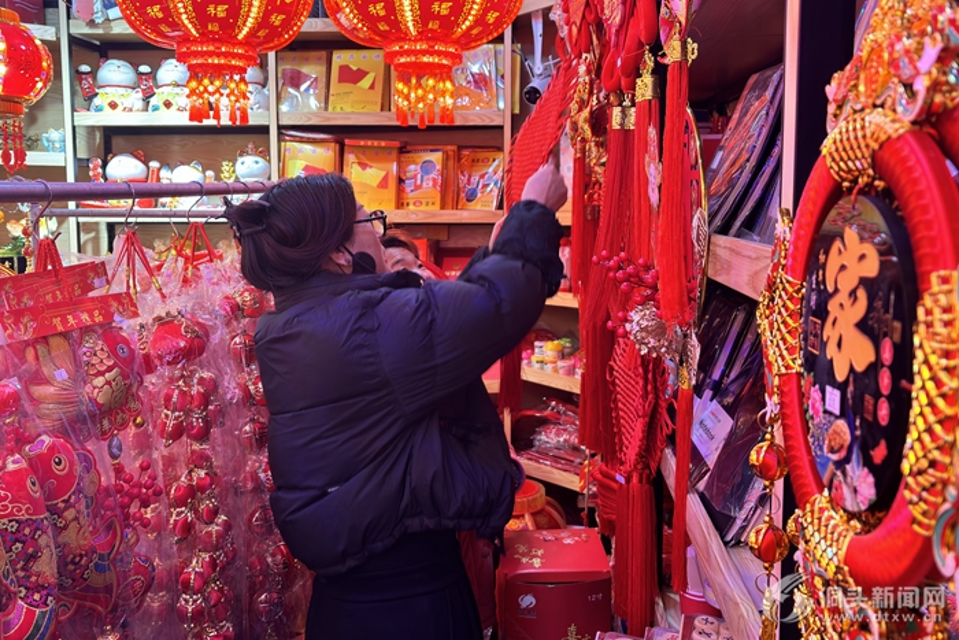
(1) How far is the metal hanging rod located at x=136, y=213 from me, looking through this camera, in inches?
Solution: I'd estimate 103.7 inches.
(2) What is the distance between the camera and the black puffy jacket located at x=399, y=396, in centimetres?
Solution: Around 210.4 centimetres.
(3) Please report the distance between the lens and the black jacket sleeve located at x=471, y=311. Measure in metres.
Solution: Estimated at 2.058 metres.
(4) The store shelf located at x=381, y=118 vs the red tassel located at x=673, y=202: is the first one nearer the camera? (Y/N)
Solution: N.
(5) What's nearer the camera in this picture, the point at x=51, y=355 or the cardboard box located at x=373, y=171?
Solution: The nearer one is the point at x=51, y=355.
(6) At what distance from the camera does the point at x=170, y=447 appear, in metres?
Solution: The depth is 2.346 metres.
